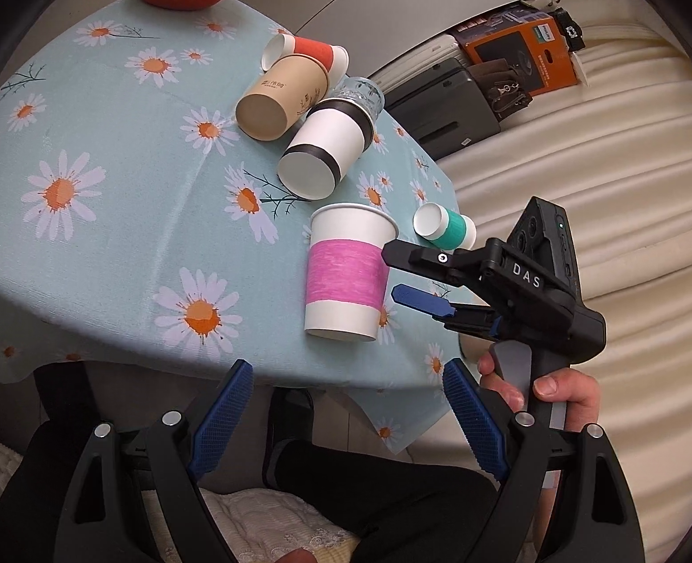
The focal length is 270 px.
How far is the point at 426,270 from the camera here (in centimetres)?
16.6

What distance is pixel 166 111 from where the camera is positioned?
157 millimetres

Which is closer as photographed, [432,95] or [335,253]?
[335,253]

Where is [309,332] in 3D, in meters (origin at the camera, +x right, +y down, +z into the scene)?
(-0.028, 0.039, 0.206)

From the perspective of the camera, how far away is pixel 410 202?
0.425 m

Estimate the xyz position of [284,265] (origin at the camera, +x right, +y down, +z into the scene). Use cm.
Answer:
(-4.9, -1.3, 21.5)

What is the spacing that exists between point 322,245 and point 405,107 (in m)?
1.204

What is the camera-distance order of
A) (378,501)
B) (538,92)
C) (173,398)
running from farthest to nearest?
(538,92) > (173,398) > (378,501)

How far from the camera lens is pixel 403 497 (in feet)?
0.829

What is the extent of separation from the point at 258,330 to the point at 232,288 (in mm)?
34

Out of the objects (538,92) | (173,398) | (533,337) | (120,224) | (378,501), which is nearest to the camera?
(120,224)

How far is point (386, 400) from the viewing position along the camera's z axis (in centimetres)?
50.8

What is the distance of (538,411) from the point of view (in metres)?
0.141

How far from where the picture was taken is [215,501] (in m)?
0.276

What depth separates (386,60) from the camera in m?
1.180

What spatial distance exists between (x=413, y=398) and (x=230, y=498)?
15.16 inches

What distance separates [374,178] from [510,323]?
26.5 cm

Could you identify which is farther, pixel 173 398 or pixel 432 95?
pixel 432 95

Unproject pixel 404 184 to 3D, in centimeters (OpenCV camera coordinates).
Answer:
(9.5, -15.9, 42.7)

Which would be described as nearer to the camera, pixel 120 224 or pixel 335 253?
pixel 120 224

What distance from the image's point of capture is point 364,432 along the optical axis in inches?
30.53

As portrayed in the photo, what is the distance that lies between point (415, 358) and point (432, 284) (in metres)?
0.132

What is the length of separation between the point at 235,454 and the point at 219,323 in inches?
19.82
